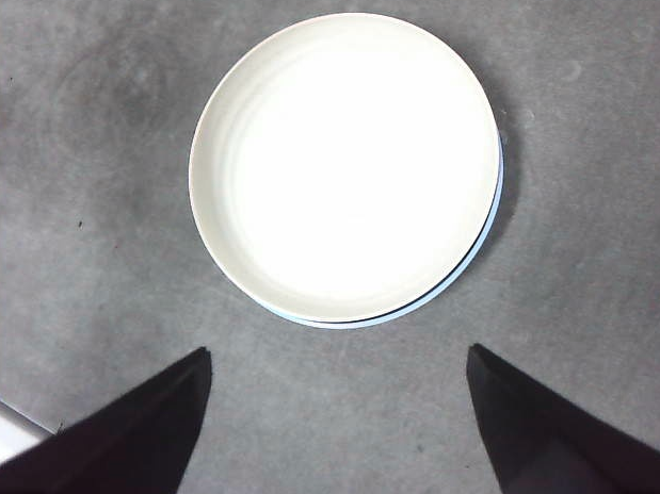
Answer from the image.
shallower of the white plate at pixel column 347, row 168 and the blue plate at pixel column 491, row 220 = the blue plate
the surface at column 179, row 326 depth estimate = 14.0 in
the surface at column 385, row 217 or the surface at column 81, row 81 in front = the surface at column 385, row 217
